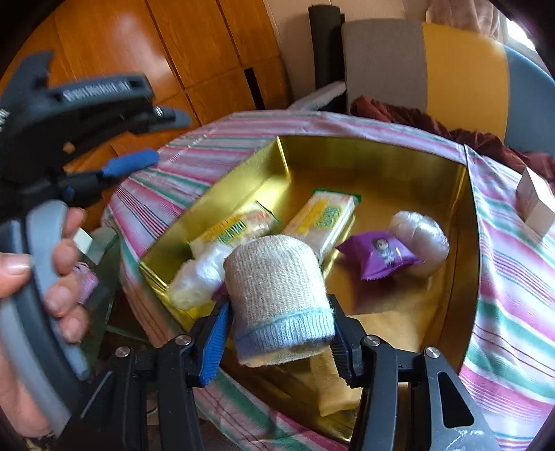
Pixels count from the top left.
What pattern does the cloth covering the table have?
Multicoloured stripes
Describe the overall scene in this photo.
A gripper with dark jaws holds a rounded, pale, textured item over an open brown box containing several small packets and wrapped items. The box sits on a table covered with a striped cloth, and a hand grips a dark handle at the left. Behind the table are a chair with grey, yellow and blue panels and orange-brown wooden panelling.
Compute the norm of the vector from the spot at (406, 328) to the point @ (278, 295). Use centimetres. Return JSON.
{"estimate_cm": 11.7}
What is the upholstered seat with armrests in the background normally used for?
Sitting on
What distance is the purple packet @ (378, 255) from the camera at (centimetres)? Return JSON.
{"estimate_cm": 14.4}
Depth to the point @ (278, 295), please. Use centimetres. Return JSON.
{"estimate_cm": 9.8}
what depth is the spot at (188, 241) at
Use centimetres. Return JSON.
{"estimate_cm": 23.6}
